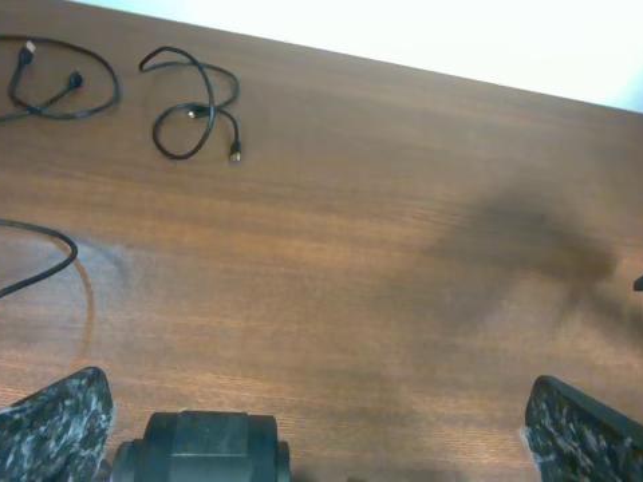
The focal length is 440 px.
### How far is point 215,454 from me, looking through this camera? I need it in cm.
around 21 cm

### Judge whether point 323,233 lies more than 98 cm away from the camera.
no

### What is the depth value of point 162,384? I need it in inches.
around 15 in

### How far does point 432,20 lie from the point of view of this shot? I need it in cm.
around 78 cm

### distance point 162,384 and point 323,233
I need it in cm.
around 25 cm

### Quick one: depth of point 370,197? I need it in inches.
around 23 in

